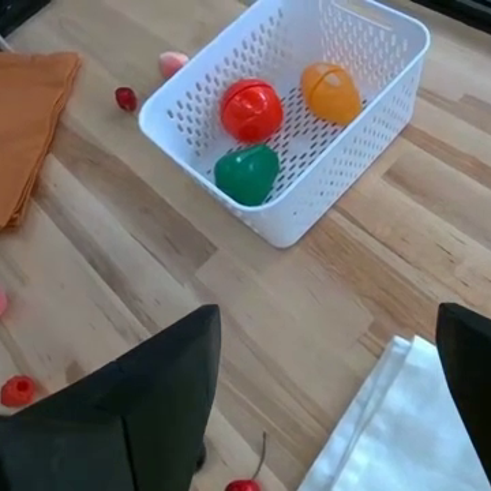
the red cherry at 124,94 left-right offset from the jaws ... left by 183 mm
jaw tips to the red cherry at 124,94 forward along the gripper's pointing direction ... 382 mm
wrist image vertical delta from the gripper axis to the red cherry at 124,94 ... up by 43 mm
